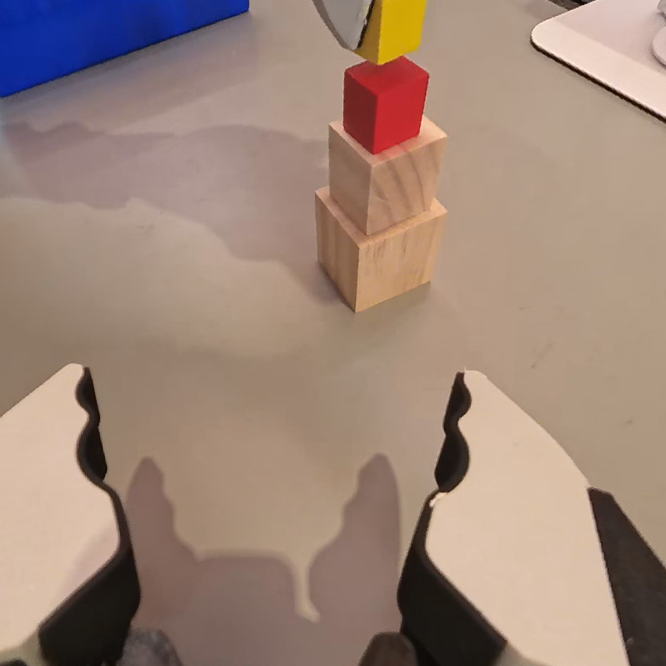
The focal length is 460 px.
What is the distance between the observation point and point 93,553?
62 millimetres

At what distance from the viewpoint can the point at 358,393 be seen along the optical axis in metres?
0.250

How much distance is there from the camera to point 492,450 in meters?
0.096

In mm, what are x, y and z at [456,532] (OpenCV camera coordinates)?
(19, 33, 75)

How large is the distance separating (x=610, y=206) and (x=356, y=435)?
225 mm

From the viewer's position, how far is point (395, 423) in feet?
0.783

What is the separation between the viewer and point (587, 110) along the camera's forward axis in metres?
0.392

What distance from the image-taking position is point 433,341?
269mm

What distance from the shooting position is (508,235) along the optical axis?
12.50 inches

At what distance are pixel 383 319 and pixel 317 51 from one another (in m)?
0.310

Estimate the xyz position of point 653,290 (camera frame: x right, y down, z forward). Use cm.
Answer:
(17.4, -1.9, 29.0)

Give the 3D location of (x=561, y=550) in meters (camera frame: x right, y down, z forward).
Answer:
(0.035, 0.035, 0.074)

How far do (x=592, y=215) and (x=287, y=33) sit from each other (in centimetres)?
33.6

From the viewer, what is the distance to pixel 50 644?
51 mm

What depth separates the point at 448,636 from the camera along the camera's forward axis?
2.55 inches
